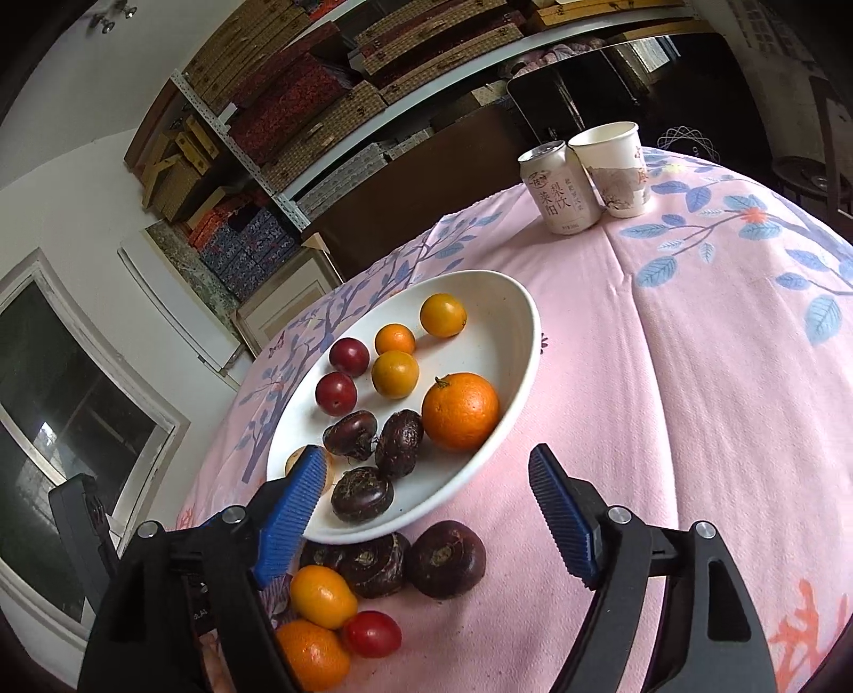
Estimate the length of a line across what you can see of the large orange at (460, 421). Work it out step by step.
True span ≈ 4.2 cm
Edge pixels: (460, 372), (460, 451)
Apparent span = 451 - 372 = 79 px
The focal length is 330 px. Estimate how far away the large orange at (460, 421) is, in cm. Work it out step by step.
Distance from the camera = focal length * true span / apparent span = 330 * 4.2 / 79 = 17.5 cm
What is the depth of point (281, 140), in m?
0.857
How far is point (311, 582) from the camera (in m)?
0.135
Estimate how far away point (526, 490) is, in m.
0.156
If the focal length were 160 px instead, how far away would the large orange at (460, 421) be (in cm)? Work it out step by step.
Distance from the camera = focal length * true span / apparent span = 160 * 4.2 / 79 = 8.5 cm
